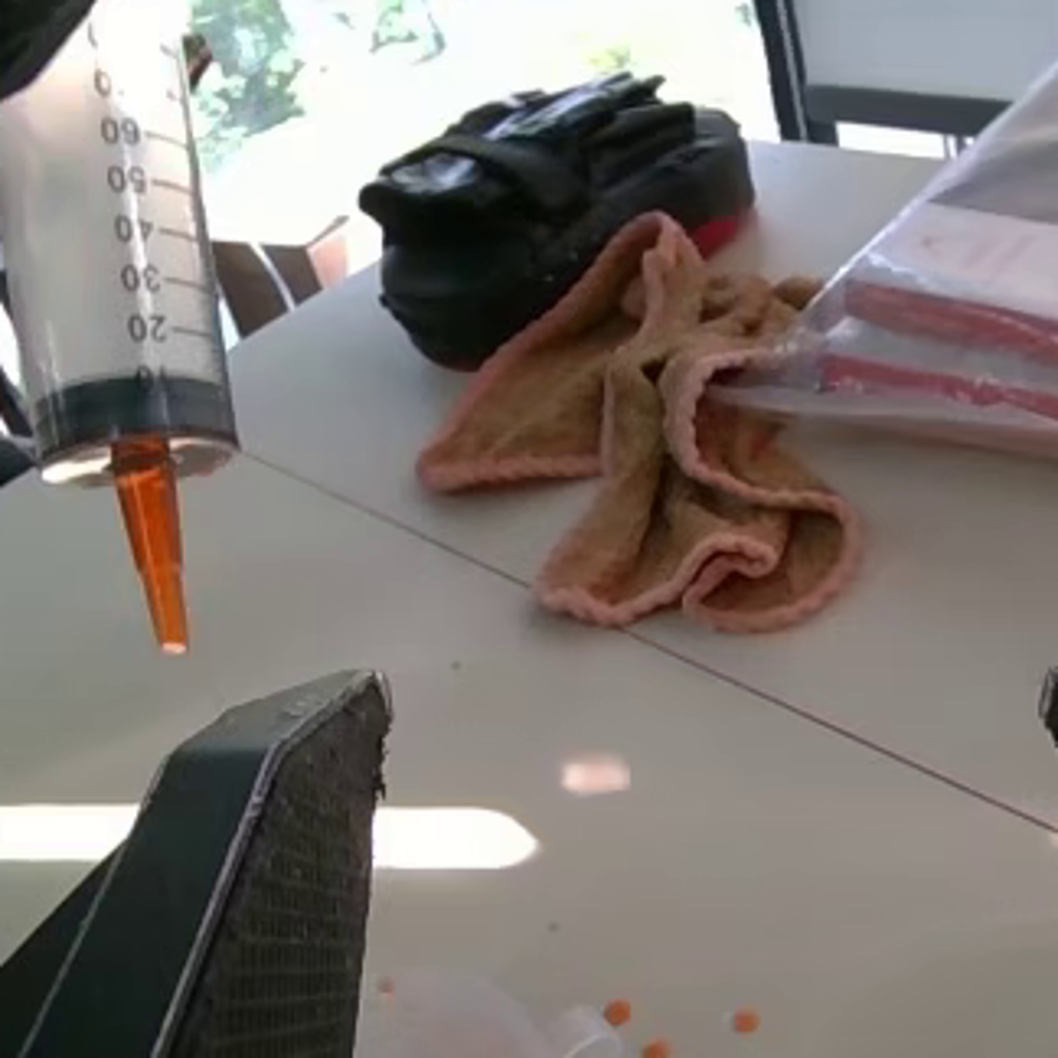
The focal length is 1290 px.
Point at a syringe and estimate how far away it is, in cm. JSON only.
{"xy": [96, 177], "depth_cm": 24.6}
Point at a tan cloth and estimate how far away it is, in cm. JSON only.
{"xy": [706, 520], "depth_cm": 49.4}
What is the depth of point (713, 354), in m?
0.51
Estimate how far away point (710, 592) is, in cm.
47.6
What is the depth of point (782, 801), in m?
0.40
